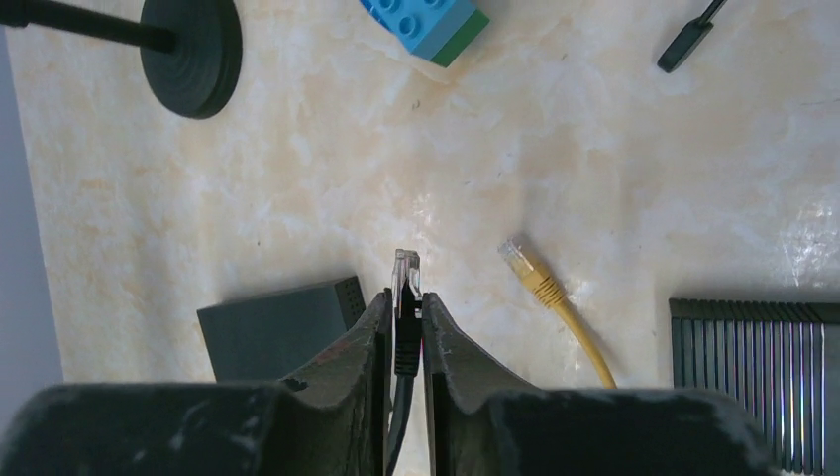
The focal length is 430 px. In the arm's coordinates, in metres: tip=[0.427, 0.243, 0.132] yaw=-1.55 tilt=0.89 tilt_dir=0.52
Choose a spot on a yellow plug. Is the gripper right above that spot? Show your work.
Yellow plug: pixel (532, 272)
Spot straight below the gripper: (505, 259)
Gap right in the image ≈ 0.016 m
Gap up in the image ≈ -0.005 m
Image right, in the arm's axes = (cos(yaw), sin(yaw)) = (cos(-1.55), sin(-1.55)) = (0.021, -1.000)
Image up, in the arm's axes = (-sin(yaw), cos(yaw)) = (1.000, 0.021)
Move = gap right × image right + gap up × image up = 0.016 × (0.021, -1.000) + (-0.005) × (1.000, 0.021) = (-0.005, -0.016) m
Target = tip + move = (0.427, 0.243) + (-0.005, -0.016) = (0.422, 0.227) m
Length of the move = √((-0.005)² + (-0.016)²) = 0.017 m
Lined up (within 0.02 m)? 0.017 < 0.02, so yes
